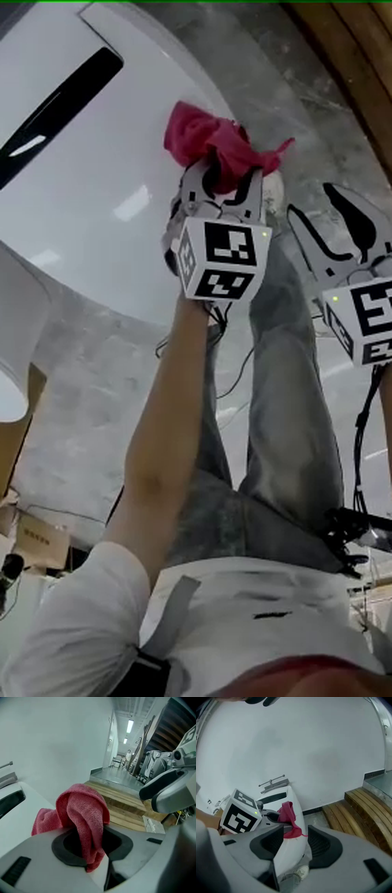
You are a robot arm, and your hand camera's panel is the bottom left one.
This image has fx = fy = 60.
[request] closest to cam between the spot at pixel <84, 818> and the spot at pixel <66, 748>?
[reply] The spot at pixel <84, 818>
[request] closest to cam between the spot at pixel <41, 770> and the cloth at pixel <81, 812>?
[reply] The cloth at pixel <81, 812>
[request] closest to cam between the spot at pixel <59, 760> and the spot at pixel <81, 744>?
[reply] The spot at pixel <59, 760>
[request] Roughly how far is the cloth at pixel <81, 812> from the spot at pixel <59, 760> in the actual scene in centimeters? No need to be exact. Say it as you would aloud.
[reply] Fifty-four centimetres
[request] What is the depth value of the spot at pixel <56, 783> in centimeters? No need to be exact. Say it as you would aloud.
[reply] Forty-five centimetres
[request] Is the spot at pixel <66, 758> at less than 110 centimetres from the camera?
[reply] Yes
